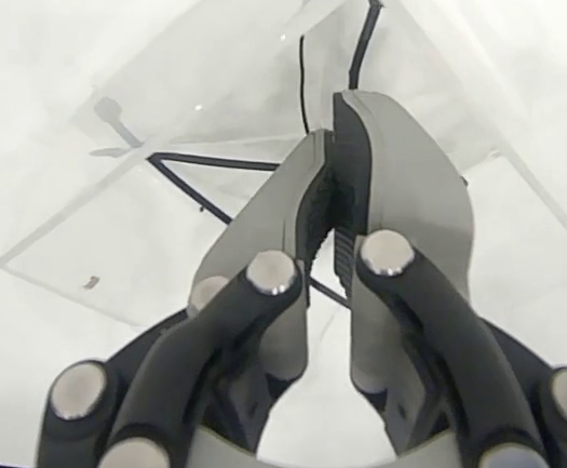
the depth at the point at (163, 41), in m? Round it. about 0.11 m
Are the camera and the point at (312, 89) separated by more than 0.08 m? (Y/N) Y
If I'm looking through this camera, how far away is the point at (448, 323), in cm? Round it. about 8 cm
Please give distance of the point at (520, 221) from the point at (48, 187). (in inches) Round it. about 6 in
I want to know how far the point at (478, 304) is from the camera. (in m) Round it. about 0.20 m
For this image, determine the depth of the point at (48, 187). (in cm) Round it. about 15 cm
